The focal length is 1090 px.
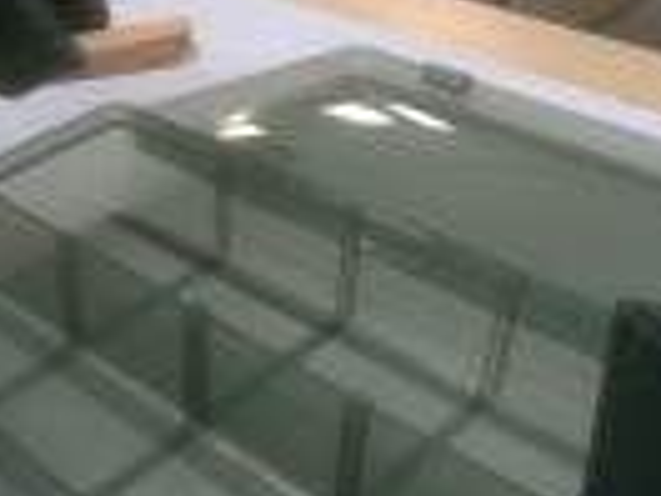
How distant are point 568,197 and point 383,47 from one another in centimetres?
13.6

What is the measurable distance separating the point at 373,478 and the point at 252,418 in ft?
0.117

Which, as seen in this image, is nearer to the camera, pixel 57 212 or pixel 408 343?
pixel 408 343

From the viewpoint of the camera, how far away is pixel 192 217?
14.07 inches

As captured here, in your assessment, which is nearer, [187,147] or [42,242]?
[42,242]

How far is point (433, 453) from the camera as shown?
23.6 centimetres

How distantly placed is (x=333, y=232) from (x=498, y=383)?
6.1cm

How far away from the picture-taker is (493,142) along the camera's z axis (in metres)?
0.421

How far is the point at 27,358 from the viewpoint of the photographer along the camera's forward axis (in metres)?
0.306

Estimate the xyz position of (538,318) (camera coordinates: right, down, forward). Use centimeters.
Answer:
(4.9, 1.8, 28.8)

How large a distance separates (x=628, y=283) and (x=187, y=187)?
136 millimetres

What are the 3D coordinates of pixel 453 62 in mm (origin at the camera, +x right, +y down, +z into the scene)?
(48, -77, 481)

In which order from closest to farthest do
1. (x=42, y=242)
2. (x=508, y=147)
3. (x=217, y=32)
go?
(x=42, y=242), (x=508, y=147), (x=217, y=32)

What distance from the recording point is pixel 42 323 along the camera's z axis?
12.53 inches

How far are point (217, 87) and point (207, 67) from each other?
2.4 centimetres

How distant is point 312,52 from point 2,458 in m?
0.300

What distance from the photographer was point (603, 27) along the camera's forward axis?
208.4 cm

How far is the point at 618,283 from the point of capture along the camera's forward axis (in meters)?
0.354

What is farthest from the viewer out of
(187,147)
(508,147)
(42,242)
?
(508,147)

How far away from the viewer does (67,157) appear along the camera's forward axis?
342mm

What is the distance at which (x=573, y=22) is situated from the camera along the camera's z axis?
202.2 cm

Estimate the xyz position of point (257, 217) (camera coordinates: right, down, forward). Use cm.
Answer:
(-2.3, -0.9, 34.0)
